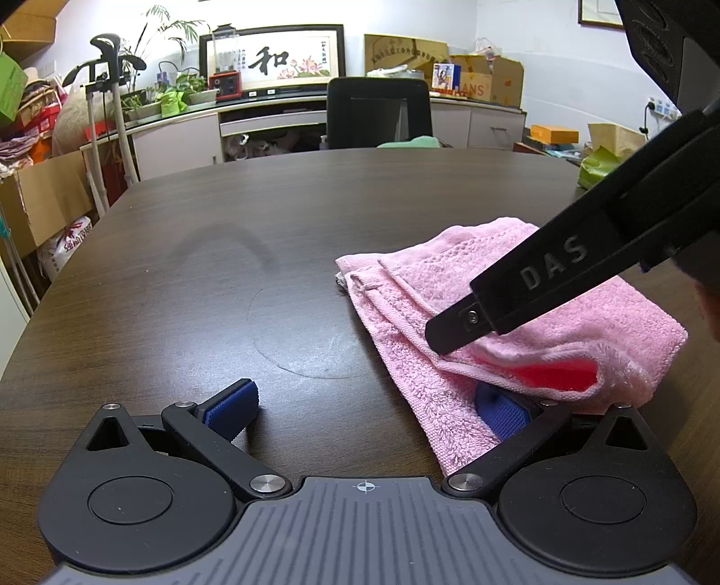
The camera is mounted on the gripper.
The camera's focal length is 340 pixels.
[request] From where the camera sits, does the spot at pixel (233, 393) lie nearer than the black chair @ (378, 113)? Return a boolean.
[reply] True
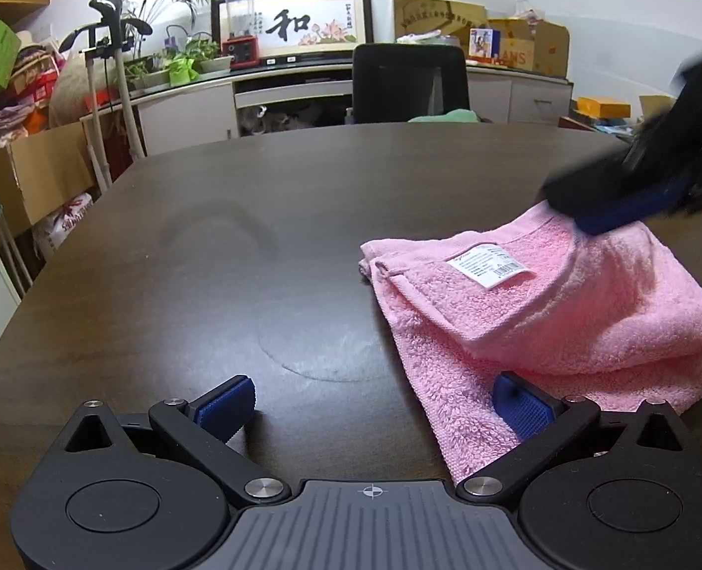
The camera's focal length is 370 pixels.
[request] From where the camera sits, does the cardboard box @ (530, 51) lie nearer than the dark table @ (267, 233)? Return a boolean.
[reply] False
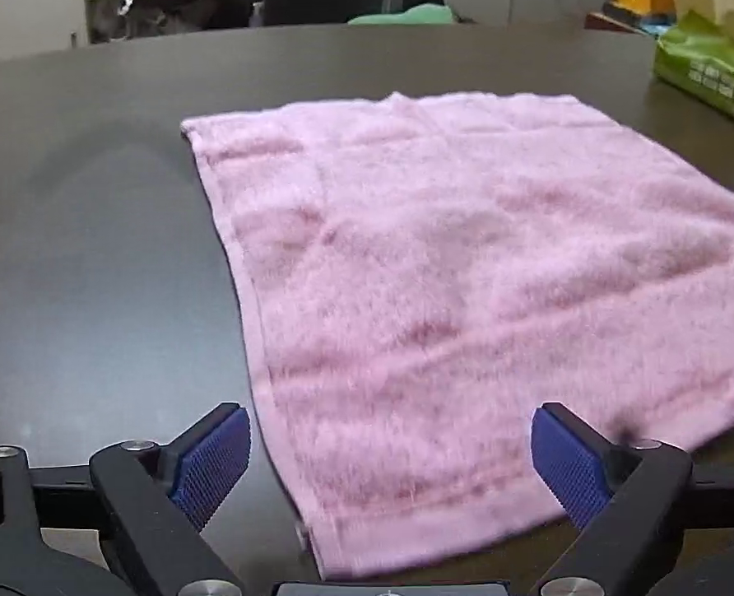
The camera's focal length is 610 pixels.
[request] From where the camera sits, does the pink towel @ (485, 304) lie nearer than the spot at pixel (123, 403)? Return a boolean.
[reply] False
